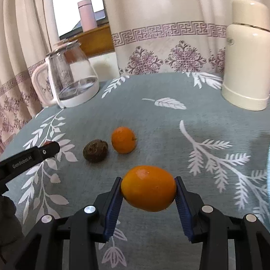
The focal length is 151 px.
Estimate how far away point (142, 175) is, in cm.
9.7
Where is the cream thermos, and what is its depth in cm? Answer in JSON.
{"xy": [249, 64], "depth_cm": 21.9}
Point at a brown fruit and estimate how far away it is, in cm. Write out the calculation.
Pixel: (96, 151)
Opposite edges: (95, 139), (95, 163)
Size in the image = 163 - 139 = 24 px
True size: about 3.8 cm
Depth = focal length * true size / size in the image = 151 * 3.8 / 24 = 23.9 cm
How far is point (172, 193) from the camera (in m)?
0.098
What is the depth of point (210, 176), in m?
0.176
